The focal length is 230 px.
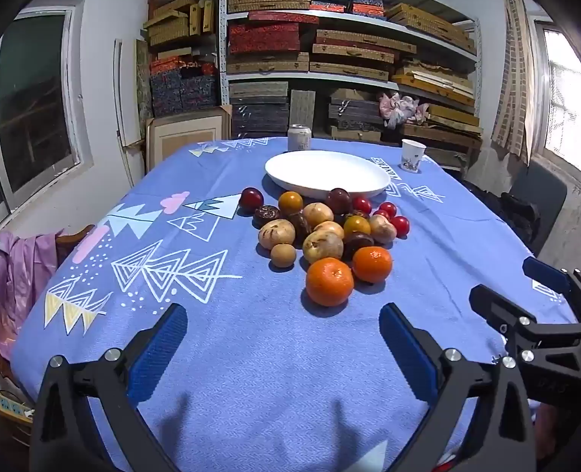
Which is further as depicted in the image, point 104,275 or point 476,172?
point 476,172

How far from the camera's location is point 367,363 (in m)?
0.170

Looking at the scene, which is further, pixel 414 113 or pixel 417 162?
pixel 414 113

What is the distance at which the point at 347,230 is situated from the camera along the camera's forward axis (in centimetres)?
29.8

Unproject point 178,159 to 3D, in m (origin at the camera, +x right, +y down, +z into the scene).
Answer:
(-0.334, -0.231, 0.615)

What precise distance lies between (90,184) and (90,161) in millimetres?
138

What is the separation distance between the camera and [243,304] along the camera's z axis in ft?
0.736

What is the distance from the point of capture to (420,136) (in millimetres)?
1300

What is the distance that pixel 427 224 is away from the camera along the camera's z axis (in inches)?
13.85

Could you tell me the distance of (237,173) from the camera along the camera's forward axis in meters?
0.514

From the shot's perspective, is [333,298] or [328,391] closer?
[328,391]

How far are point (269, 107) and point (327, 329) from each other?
1534mm

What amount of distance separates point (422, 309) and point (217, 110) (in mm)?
1564

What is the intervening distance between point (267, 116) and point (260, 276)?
4.782 ft

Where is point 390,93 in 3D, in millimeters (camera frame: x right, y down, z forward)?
(709, -999, 1302)

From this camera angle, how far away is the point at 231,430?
0.120m

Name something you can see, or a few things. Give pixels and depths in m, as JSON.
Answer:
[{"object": "blue-clothed desk", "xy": [248, 370], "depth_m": 0.166}, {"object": "empty white plate", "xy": [326, 173], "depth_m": 0.507}]

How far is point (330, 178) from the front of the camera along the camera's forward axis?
48.4 centimetres
